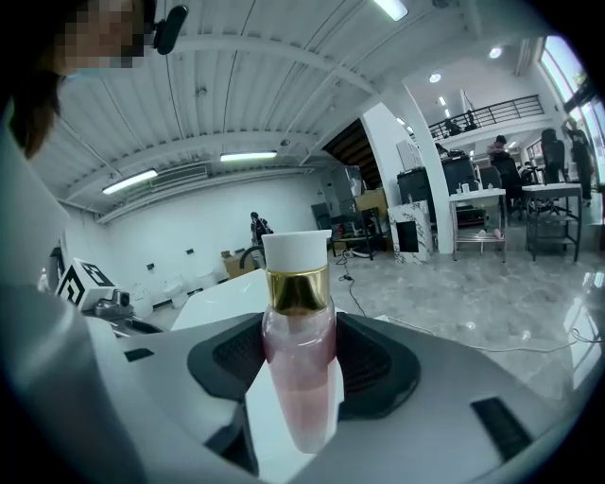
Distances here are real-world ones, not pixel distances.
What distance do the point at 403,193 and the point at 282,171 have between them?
310.4cm

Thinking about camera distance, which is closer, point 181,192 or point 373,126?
point 373,126

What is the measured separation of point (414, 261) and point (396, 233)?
1.481 feet

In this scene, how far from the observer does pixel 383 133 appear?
7.673ft

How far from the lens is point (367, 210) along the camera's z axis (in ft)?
7.39

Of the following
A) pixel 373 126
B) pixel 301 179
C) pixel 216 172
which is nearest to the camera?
pixel 373 126

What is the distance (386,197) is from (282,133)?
7.955 feet

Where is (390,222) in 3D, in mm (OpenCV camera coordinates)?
(1222, -297, 1813)

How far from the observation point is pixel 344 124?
7.517 feet

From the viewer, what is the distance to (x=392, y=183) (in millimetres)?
2335

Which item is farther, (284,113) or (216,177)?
(216,177)

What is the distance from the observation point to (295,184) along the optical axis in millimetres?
4477

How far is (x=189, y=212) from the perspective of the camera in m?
3.03

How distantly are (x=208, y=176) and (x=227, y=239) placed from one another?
1.75 meters

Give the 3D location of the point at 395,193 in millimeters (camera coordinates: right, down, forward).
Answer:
(1743, -959, 2359)

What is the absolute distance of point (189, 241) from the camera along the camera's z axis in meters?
3.02

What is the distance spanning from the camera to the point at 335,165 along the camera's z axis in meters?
4.38

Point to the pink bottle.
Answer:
(299, 360)
